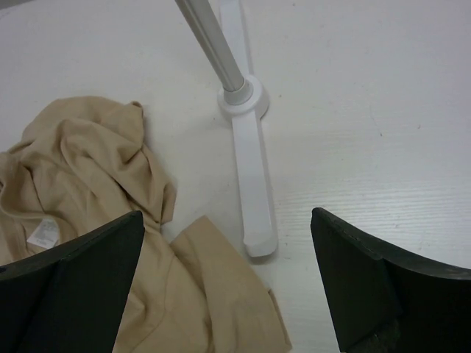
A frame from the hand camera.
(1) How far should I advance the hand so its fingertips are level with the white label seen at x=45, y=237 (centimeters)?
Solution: ~8.6 cm.
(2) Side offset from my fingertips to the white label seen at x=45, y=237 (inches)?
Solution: Left 8.7 in.
